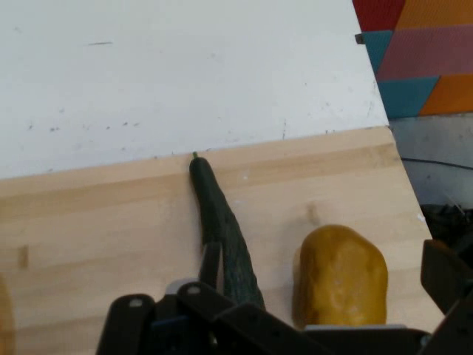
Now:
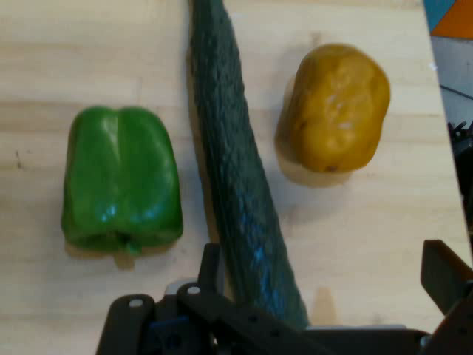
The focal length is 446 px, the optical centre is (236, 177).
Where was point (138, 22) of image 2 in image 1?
[155, 225]
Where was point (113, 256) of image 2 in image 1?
out of view
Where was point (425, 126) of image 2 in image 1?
hidden
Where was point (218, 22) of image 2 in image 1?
[224, 221]
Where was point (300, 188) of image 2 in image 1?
out of view
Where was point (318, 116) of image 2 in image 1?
[327, 306]
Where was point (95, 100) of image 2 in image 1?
hidden
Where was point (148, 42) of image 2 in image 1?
[165, 242]
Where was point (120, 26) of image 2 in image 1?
[140, 232]
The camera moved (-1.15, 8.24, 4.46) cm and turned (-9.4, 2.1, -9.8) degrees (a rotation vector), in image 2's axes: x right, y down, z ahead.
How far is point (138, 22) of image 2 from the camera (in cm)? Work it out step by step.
In image 1: (155, 225)
Lens distortion: small
Corrected for the turn = (155, 225) rotated by (9.4, -2.1, 9.8) degrees = (137, 136)
Shift in y = 136 − 22 = 114 px
Pixels from centre = 136 − 177 = -41 px
Depth = (focal length × move down − pixels from centre × move ahead) / shift = (446 × 8.24 − (-41) × 4.46) / 114 = (3675.04 − (-182.86)) / 114 = 3857.9 / 114 = 33.8 cm
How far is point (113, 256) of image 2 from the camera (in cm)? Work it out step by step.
In image 1: out of view, so can't triangulate
Depth by eye ≈ 28.1 cm
